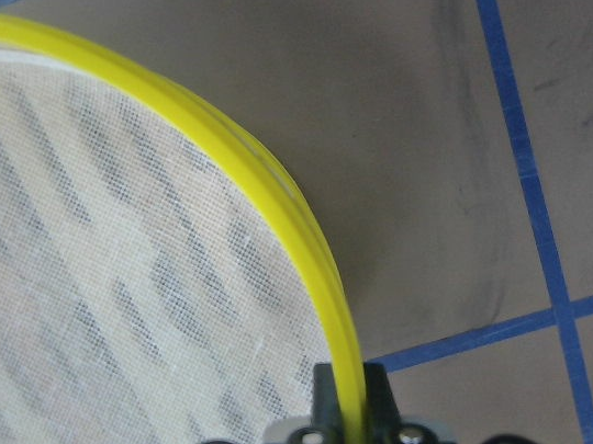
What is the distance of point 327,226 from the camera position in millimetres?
262

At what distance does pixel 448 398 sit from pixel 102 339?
0.624 feet

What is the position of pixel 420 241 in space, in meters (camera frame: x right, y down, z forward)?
(0.064, 0.010, 0.263)

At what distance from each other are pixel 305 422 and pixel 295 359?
0.089 feet

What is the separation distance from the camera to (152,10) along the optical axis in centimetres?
25.0

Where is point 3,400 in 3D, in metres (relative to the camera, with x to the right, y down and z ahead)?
(-0.093, 0.057, 0.165)

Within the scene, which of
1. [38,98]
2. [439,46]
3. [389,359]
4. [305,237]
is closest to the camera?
[305,237]

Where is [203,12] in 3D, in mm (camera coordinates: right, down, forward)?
(-46, -104, 250)

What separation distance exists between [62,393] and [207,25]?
0.581 ft

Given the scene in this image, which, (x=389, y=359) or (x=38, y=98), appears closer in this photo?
(x=38, y=98)

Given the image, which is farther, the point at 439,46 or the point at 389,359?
the point at 389,359

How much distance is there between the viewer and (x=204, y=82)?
254 millimetres

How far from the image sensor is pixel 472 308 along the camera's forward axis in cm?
26.7

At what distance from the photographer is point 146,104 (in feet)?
0.387

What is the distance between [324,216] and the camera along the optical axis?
26.1 cm

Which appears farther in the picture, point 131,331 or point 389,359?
point 389,359

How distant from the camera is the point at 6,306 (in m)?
0.160

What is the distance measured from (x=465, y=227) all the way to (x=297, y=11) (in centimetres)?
13.9

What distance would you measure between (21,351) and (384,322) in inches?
6.70

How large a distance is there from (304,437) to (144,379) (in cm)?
6.9

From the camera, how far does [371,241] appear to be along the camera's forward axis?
0.263 meters

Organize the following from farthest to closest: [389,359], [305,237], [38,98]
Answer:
1. [389,359]
2. [38,98]
3. [305,237]

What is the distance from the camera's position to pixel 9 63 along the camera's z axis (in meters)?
0.145
